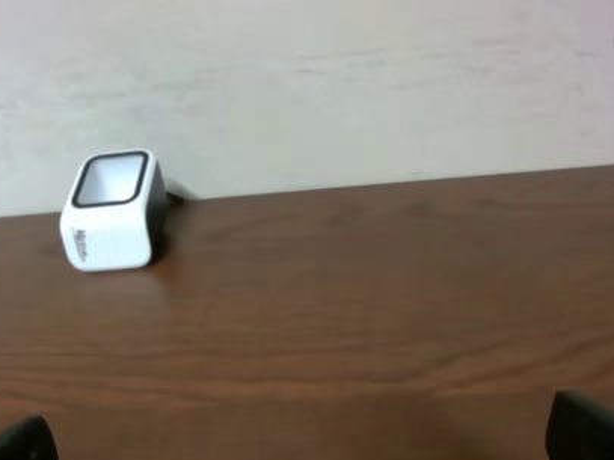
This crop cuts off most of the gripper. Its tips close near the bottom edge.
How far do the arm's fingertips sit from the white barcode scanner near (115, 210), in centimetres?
41.9 centimetres

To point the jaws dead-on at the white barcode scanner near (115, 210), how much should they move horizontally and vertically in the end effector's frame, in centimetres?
left 16.7 centimetres, down 7.2 centimetres

